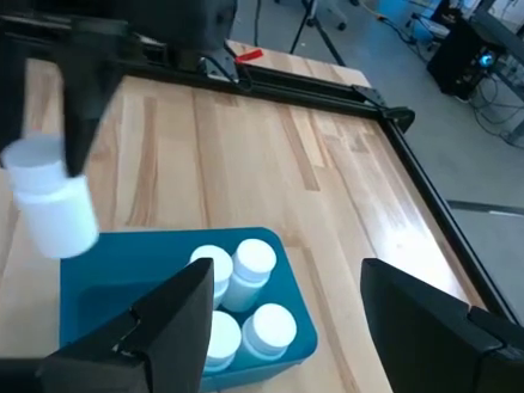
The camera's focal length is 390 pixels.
What's the camera depth reading for the teal basket @ 133,261 in centimetres? Just the number. -> 34.0
Check whether the teal basket @ 133,261 lies right of the TCP. -> no
Distance the end effector must still advance to draw level with the white bottle @ 255,258 in centimetres? Just the number. -> 20.2
Sideways, where's the white bottle @ 255,258 compared to the fingertips in centimetres? Just the number. Positive means left. -> 1.5
